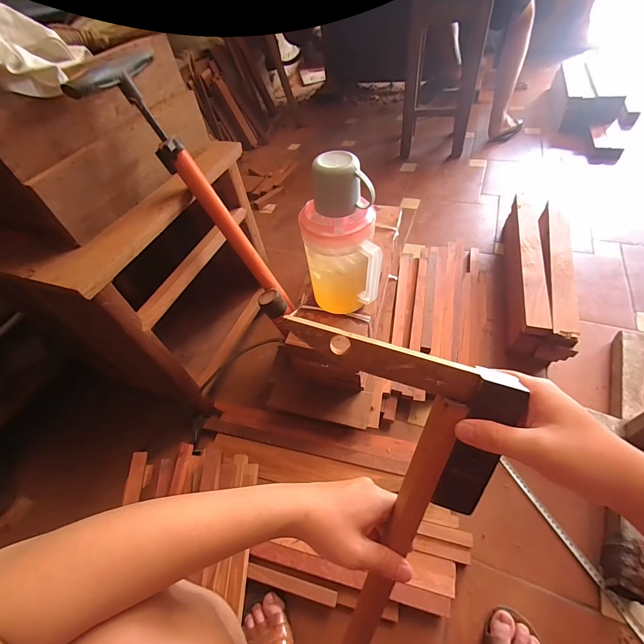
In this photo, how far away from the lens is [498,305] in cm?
98.2

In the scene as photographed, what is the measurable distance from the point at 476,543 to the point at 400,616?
0.640ft

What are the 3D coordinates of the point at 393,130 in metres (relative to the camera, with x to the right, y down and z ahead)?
(0.405, -1.080, 1.843)

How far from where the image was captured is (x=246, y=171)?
1.692 m

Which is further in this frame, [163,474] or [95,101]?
[163,474]

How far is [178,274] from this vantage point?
0.669m

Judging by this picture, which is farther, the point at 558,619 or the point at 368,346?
the point at 558,619

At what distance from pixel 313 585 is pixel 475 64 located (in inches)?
72.83

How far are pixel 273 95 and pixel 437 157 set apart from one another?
4.635 ft

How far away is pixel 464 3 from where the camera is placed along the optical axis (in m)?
1.277

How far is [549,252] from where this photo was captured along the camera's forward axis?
89.3cm

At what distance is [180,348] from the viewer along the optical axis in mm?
881

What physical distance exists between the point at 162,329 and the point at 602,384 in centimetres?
111.7

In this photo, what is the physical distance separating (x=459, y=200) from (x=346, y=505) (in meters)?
1.381

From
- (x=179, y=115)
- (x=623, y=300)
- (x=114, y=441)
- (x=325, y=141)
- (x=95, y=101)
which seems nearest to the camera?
(x=95, y=101)

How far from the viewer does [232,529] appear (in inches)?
10.93

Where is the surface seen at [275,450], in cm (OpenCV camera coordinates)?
(-11.0, 30.4, 77.2)

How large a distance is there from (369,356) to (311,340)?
0.052 m

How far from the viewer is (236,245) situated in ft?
2.253

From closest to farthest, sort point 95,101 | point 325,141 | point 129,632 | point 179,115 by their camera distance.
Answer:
point 129,632 → point 95,101 → point 179,115 → point 325,141

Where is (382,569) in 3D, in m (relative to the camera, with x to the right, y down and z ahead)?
(0.056, 0.226, 0.298)

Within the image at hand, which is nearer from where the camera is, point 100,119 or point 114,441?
point 100,119

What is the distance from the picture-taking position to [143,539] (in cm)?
25.6
